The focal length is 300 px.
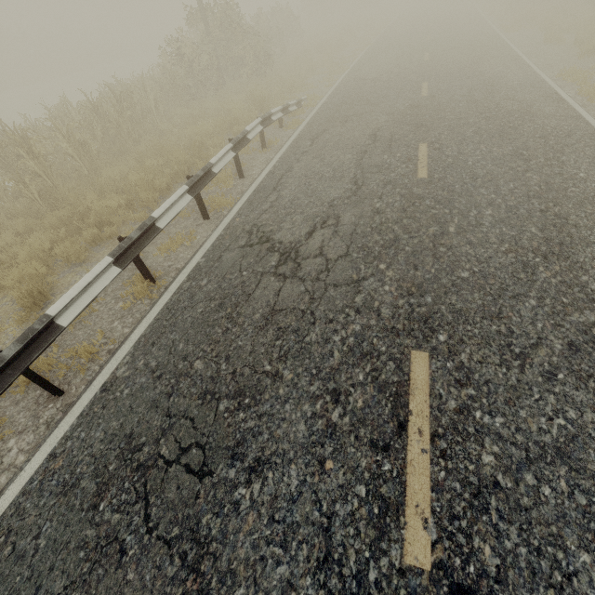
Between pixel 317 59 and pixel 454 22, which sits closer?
pixel 317 59

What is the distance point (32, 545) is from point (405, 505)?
3.11 metres

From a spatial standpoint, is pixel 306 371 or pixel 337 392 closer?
pixel 337 392

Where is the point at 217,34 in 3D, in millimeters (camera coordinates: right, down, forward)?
(-3816, -12463, 14117)

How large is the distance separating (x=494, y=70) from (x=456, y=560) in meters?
14.6

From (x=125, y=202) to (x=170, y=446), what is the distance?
6433 millimetres

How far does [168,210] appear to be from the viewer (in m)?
5.02

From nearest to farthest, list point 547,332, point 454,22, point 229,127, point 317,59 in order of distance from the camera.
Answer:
point 547,332
point 229,127
point 317,59
point 454,22

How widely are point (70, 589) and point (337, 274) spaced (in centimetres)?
393

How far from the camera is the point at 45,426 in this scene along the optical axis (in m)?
3.45

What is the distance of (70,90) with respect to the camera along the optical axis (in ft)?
101

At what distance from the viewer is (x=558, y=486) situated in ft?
7.29

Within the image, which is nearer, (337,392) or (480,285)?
(337,392)

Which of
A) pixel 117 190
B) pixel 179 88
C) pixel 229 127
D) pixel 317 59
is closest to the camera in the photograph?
pixel 117 190

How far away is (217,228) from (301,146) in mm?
4046

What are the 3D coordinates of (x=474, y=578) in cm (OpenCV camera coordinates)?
(116, 184, 195)

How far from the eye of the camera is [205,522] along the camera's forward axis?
2389 mm

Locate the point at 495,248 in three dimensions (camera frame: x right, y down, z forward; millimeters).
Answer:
(2752, -677, 4125)

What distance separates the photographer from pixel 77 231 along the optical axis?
6.98 m
